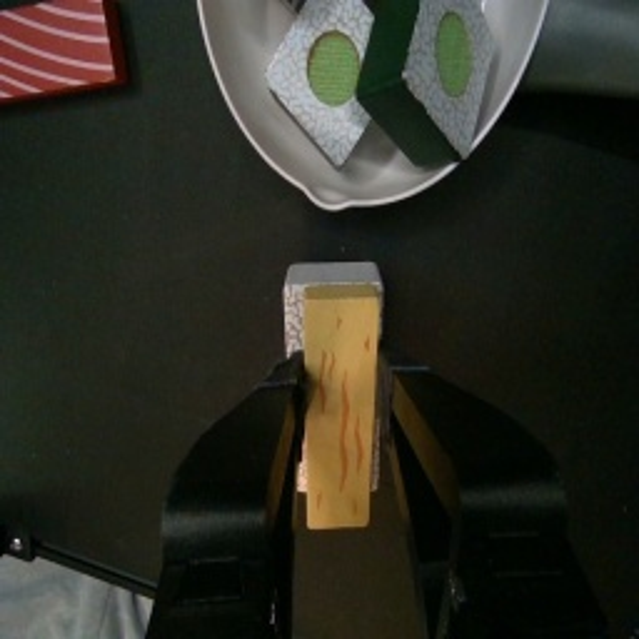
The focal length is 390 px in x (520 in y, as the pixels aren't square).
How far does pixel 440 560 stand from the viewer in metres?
0.102

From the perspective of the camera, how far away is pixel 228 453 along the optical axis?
8.4cm

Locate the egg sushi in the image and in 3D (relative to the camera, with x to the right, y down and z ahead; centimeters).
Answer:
(338, 413), at (0.7, 2.4, 13.8)

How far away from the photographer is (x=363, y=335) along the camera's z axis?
0.131 m

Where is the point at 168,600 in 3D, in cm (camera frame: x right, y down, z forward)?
(-2.7, 3.7, 6.9)

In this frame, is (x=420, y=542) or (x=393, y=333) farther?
(x=393, y=333)

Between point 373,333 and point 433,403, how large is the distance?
0.038 m

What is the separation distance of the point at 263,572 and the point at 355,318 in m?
0.070

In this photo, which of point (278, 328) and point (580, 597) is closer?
point (580, 597)

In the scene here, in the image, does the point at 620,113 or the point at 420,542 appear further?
the point at 620,113

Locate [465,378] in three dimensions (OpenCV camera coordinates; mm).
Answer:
(76, 22, 202)

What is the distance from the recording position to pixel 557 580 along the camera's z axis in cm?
6.7

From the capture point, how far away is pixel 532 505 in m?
0.071

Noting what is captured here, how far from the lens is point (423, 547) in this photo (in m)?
0.104

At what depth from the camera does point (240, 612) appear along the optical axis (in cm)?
6.8

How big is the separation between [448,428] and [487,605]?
28 millimetres

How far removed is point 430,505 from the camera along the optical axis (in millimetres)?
110
